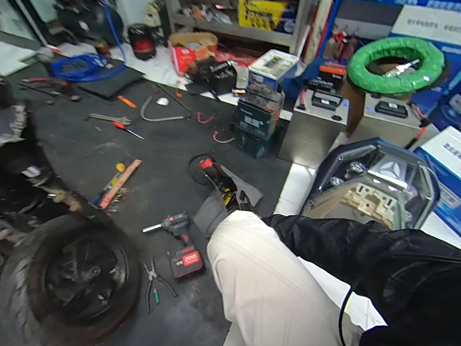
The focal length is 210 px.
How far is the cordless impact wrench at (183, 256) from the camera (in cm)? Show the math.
Edge pixels: (167, 216), (196, 273)
Physical size parallel to the image plane ≈ 26.0 cm
Size in pixels = sqrt((196 - 167)^2 + (273 - 216)^2) = 64 px
Depth = focal length * physical size / size in pixels = 210 * 26.0 / 64 = 85.3 cm
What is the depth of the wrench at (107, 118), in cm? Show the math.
Edge pixels: (89, 114), (131, 123)
Physical size parallel to the image plane ≈ 27.9 cm
Size in pixels = sqrt((131 - 89)^2 + (123 - 114)^2) = 43 px
Depth = focal length * physical size / size in pixels = 210 * 27.9 / 43 = 136.3 cm
